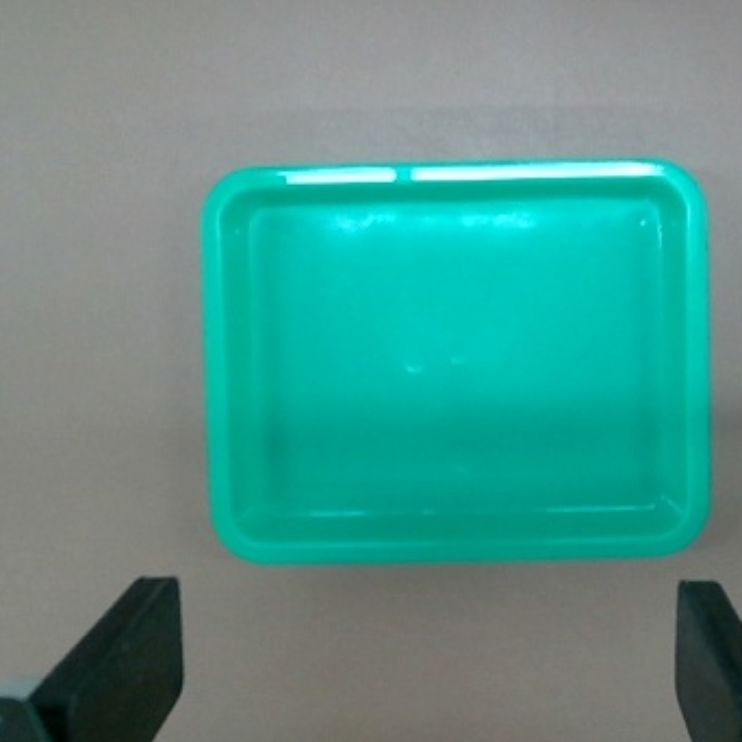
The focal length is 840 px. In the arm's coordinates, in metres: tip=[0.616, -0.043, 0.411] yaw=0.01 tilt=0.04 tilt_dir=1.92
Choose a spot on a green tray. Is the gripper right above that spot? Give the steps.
Green tray: pixel (461, 352)
Spot straight below the gripper: (478, 339)
Gap right in the image ≈ -0.011 m
Gap up in the image ≈ -0.009 m
Image right, in the arm's axes = (cos(yaw), sin(yaw)) = (cos(0.01), sin(0.01)) = (1.000, 0.010)
Image up, in the arm's axes = (-sin(yaw), cos(yaw)) = (-0.010, 1.000)
Move = gap right * image right + gap up * image up = -0.011 * (1.000, 0.010) + (-0.009) * (-0.010, 1.000) = (-0.011, -0.009) m
Goal = tip + move = (0.616, -0.043) + (-0.011, -0.009) = (0.605, -0.052) m
Length of the move = sqrt((-0.011)^2 + (-0.009)^2) = 0.014 m
Lined up (within 0.02 m)? 0.014 < 0.02, so yes
